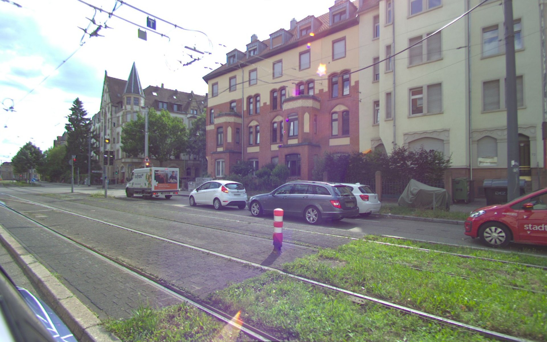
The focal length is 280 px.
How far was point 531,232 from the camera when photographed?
6.04 metres

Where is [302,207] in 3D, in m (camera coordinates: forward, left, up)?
(9.95, -1.16, -1.26)

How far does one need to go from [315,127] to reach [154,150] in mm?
31898

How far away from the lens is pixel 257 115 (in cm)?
3171

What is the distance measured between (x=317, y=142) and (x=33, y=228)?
71.2 feet

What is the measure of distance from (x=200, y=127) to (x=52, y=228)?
166 ft

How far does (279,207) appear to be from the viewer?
10.6 m

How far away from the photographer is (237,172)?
3026 centimetres

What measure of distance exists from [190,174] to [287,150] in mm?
45771

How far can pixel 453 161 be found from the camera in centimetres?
1468

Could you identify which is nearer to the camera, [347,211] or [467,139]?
[347,211]

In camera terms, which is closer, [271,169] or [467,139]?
[467,139]

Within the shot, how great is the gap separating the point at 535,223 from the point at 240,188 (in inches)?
425

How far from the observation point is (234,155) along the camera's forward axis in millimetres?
32480

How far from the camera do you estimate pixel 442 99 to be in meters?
18.5

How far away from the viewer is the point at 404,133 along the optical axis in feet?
65.2

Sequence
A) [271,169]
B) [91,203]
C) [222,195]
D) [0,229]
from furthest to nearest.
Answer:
[271,169] → [91,203] → [222,195] → [0,229]

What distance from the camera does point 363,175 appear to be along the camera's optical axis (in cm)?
1754

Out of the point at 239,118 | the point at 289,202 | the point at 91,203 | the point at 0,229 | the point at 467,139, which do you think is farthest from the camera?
the point at 239,118

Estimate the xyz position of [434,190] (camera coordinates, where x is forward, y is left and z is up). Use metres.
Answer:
(12.31, -7.13, -0.87)

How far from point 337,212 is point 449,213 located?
5707mm

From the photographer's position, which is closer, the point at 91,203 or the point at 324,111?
the point at 91,203

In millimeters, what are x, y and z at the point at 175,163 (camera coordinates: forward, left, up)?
(63370, 20997, 1378)
